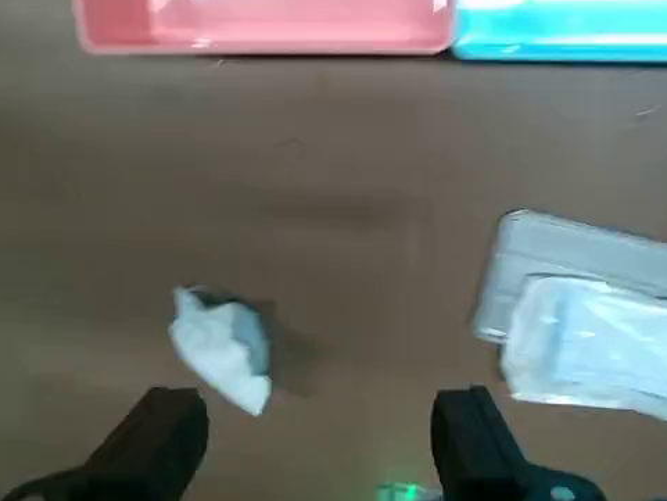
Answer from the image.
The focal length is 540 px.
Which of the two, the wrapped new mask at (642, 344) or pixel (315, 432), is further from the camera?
Pixel (315, 432).
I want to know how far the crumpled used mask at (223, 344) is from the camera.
Approximately 63.8 cm.
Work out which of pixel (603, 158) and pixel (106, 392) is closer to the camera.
Pixel (603, 158).
